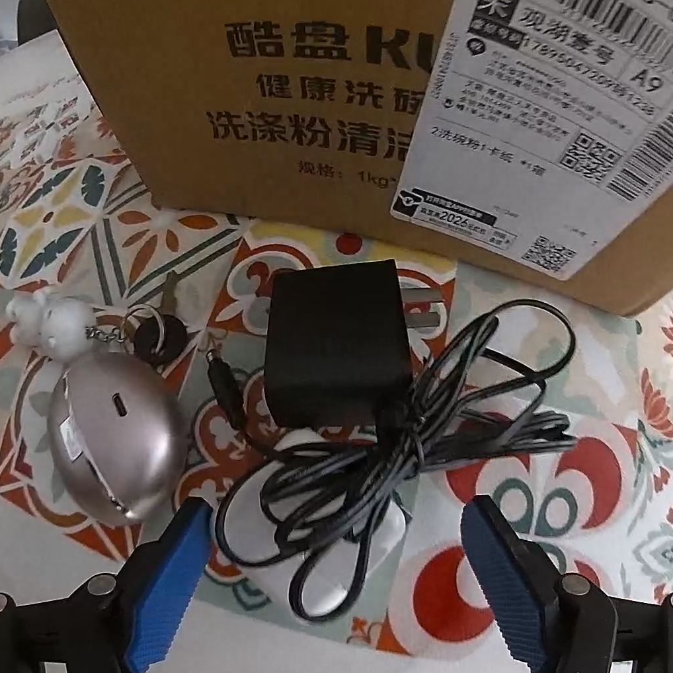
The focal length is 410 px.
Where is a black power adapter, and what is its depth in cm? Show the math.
Position in the image: (336, 348)
Edges: (266, 347), (408, 341)
Size in pixels = √((408 − 266)² + (347 − 341)²) = 142 px
Actual size ≈ 4.1 cm
Depth = focal length × actual size / size in pixels = 410 × 4.1 / 142 = 11.8 cm
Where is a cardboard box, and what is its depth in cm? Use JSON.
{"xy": [240, 97], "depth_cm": 9.7}
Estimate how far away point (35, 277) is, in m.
0.17
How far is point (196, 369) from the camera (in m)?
0.15
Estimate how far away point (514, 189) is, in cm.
10.5
